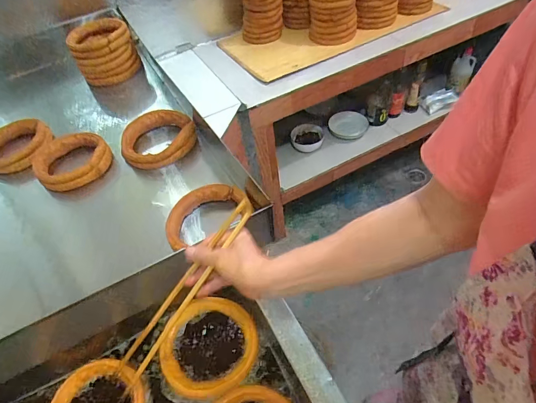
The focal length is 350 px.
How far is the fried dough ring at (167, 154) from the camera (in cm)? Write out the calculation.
Edge pixels: (121, 138), (196, 138)
True span ≈ 17.7 cm
Apparent span = 196 - 121 = 75 px
Distance = focal length × true span / apparent span = 350 × 17.7 / 75 = 82.6 cm
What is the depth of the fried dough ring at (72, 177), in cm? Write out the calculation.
Edge pixels: (32, 161), (112, 161)
True span ≈ 18.6 cm
Apparent span = 112 - 32 = 80 px
Distance = focal length × true span / apparent span = 350 × 18.6 / 80 = 81.4 cm
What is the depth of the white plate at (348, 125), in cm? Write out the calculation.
Edge pixels: (327, 125), (369, 125)
True span ≈ 17.7 cm
Apparent span = 369 - 327 = 42 px
Distance = focal length × true span / apparent span = 350 × 17.7 / 42 = 147.5 cm
